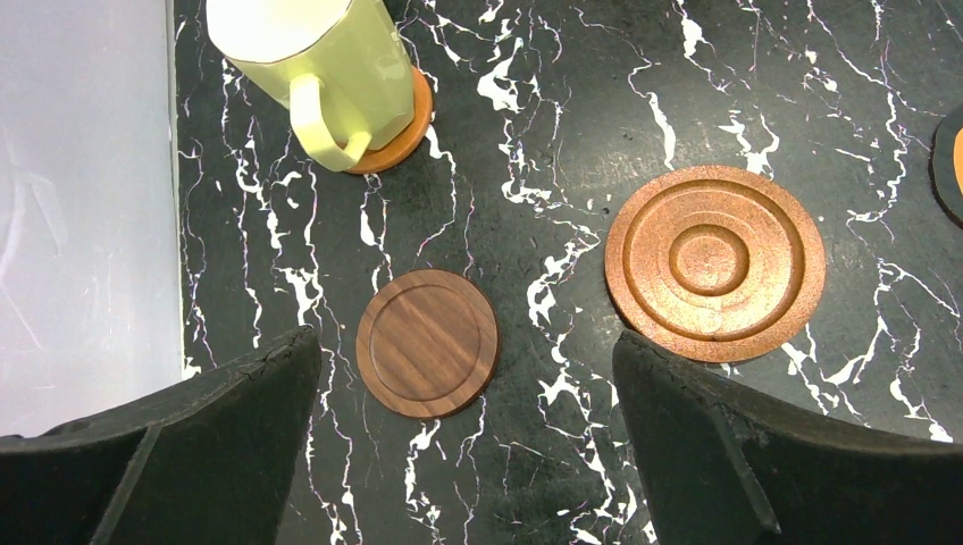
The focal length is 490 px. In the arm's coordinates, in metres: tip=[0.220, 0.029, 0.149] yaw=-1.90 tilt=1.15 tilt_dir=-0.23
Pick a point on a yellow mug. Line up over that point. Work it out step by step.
Yellow mug: at (316, 48)
Going straight down, the gripper lands at: (522, 370)
Error right in the picture ≈ -0.078 m
Error up in the picture ≈ 0.138 m
Picture right, in the arm's axes = (cos(yaw), sin(yaw)) = (cos(-1.90), sin(-1.90)) = (-0.323, -0.946)
Picture up, in the arm's axes = (-sin(yaw), cos(yaw)) = (0.946, -0.323)
Move = error right × picture right + error up × picture up = -0.078 × (-0.323, -0.946) + 0.138 × (0.946, -0.323) = (0.156, 0.029) m
New position = tip + move = (0.220, 0.029) + (0.156, 0.029) = (0.376, 0.058) m
Distance to move = √(0.156² + 0.029²) = 0.159 m
Lined up before the move (within 0.02 m)? 0.159 ≥ 0.02, so no
